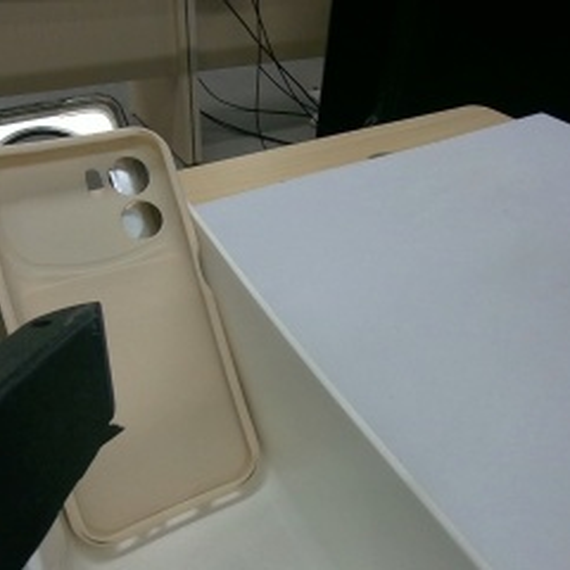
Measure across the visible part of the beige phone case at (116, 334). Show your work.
True size ≈ 17.1 cm
Endpoints: (59, 142), (172, 524)
Size in the image = sqrt((172 - 59)^2 + (524 - 142)^2) = 398 px
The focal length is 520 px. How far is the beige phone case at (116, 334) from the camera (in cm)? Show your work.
Depth = focal length * true size / size in the image = 520 * 17.1 / 398 = 22.3 cm
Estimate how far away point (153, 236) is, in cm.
23.9
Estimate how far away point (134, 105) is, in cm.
207.5
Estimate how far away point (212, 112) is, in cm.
211.6
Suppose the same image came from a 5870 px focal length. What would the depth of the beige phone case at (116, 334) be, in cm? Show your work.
Depth = focal length * true size / size in the image = 5870 * 17.1 / 398 = 252.2 cm
